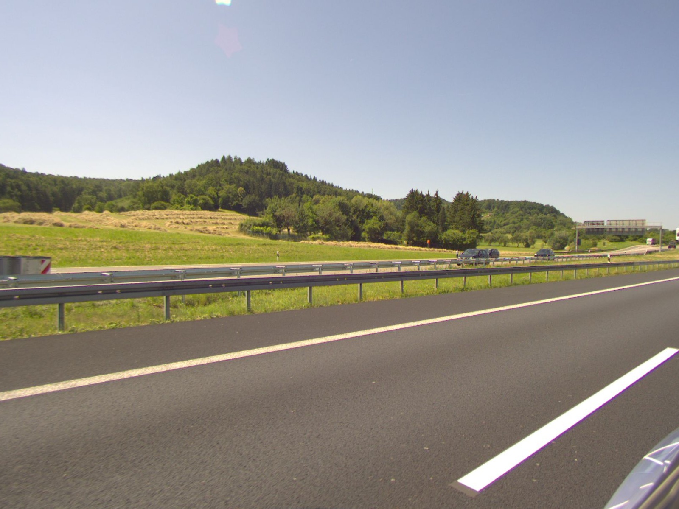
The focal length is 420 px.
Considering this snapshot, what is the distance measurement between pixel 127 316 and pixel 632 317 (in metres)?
11.2

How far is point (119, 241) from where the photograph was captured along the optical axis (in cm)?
3343

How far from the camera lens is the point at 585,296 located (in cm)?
1396

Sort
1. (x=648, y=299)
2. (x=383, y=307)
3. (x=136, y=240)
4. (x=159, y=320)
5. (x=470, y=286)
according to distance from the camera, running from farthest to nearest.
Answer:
(x=136, y=240), (x=470, y=286), (x=648, y=299), (x=383, y=307), (x=159, y=320)

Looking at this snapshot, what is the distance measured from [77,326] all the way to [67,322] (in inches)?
25.4

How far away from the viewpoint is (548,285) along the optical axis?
18.3 meters

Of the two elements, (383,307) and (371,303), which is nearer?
(383,307)

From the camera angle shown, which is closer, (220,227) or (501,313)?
(501,313)

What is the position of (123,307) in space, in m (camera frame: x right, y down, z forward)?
(-5.20, 1.22, 9.90)

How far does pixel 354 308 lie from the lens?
1071cm

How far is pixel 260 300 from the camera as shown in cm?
1267

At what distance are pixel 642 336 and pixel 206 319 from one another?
813cm

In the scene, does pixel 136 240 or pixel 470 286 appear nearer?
pixel 470 286

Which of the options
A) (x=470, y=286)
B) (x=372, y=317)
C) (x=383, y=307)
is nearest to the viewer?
(x=372, y=317)

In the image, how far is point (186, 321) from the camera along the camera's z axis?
334 inches

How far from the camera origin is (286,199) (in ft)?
239

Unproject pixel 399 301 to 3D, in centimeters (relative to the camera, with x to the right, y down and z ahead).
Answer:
(171, 129, 1211)

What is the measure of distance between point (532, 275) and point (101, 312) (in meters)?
23.3

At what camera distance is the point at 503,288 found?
56.4 ft

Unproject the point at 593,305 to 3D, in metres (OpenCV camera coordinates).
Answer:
(6.86, 1.33, 11.76)

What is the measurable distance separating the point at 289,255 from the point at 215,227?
79.9 feet

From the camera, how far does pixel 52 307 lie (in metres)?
9.04

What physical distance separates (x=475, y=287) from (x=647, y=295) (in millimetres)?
5437
